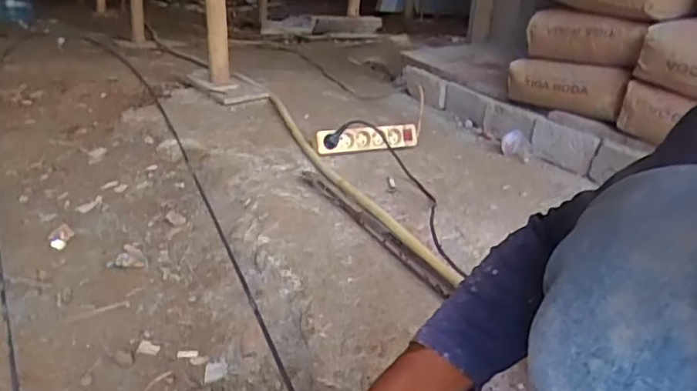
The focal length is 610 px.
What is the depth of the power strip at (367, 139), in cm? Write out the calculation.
Edges: (315, 143), (417, 133)
True size ≈ 25.6 cm
Apparent size = √((417 − 315)² + (143 − 133)²) = 102 px
Distance = focal length × true size / apparent size = 610 × 25.6 / 102 = 153.1 cm
